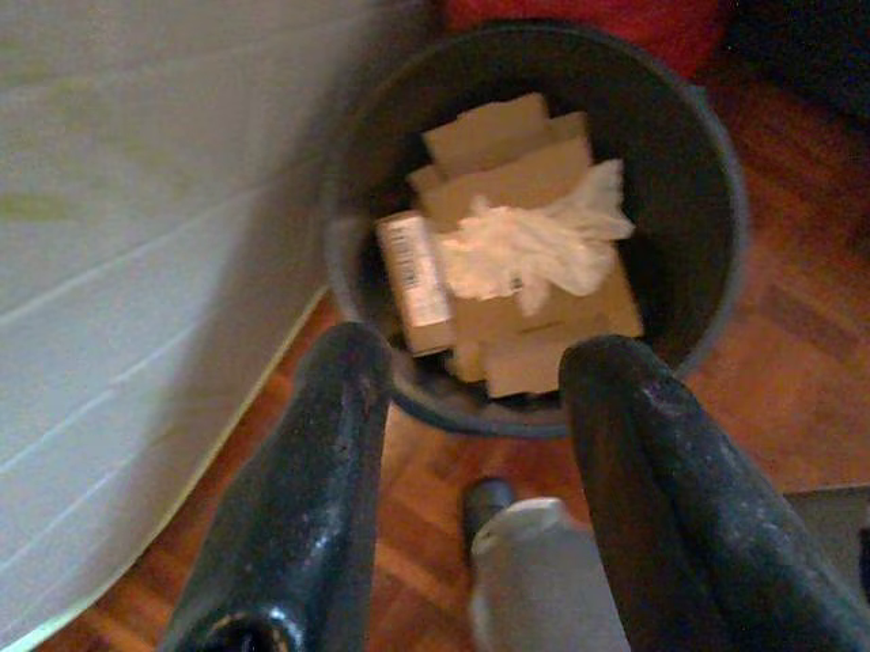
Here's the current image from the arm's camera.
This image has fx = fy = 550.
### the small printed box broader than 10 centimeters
no

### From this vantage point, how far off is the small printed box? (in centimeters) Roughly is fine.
47 centimeters

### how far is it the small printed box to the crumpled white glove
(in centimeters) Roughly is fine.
11 centimeters

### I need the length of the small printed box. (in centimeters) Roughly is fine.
12 centimeters

